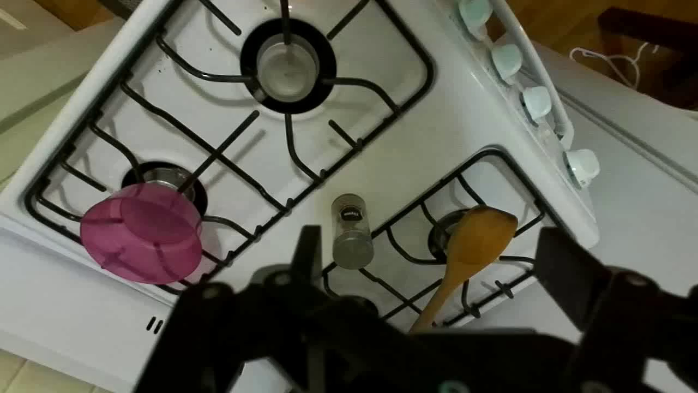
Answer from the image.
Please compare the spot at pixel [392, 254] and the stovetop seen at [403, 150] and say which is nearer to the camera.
Going with the stovetop seen at [403, 150].
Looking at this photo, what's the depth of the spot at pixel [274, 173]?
Close to 0.472 m.
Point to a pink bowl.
[143, 234]
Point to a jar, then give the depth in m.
[352, 232], 0.419 m
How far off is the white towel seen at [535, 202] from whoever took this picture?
I can't tell, because I don't see any white towel.
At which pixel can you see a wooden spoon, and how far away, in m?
[471, 245], 0.487 m
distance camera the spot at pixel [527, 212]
Estimated at 0.527 m.
